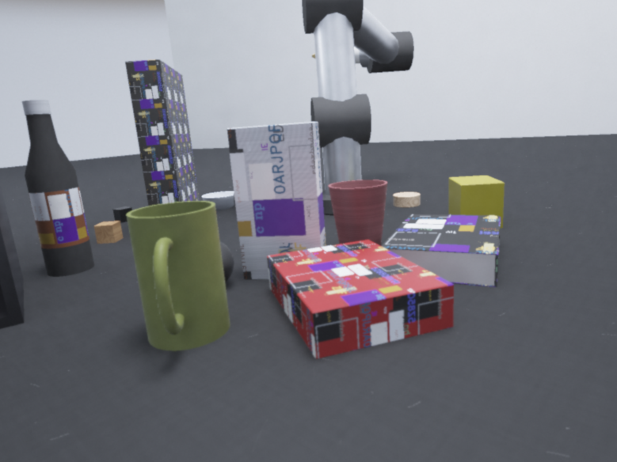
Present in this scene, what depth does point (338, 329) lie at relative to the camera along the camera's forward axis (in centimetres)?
32.4

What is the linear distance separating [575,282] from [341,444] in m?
0.33

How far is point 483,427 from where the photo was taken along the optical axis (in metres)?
0.24

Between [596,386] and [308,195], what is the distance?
11.96 inches

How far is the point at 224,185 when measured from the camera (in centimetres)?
143.0

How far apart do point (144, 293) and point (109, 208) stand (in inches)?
34.44

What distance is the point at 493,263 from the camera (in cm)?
43.1

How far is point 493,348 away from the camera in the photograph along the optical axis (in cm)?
32.2

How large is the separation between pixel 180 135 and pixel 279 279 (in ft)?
1.69

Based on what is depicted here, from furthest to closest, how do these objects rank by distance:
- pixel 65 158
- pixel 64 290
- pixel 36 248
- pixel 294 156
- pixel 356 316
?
pixel 36 248 → pixel 65 158 → pixel 64 290 → pixel 294 156 → pixel 356 316

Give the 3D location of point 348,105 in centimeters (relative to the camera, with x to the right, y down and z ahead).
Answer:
(7.4, -23.6, 79.7)

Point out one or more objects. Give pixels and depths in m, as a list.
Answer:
- cylinder [406,199]: 0.850 m
- box [276,191]: 0.475 m
- mug [184,273]: 0.339 m
- bowl [220,201]: 0.953 m

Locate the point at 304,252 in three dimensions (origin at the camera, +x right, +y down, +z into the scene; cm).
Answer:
(-0.4, 2.4, 46.4)

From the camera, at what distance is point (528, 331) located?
34.2cm

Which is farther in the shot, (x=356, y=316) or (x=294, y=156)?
(x=294, y=156)

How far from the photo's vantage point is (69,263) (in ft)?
1.88

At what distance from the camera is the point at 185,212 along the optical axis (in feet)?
1.30

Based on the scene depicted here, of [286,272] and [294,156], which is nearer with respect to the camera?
[286,272]
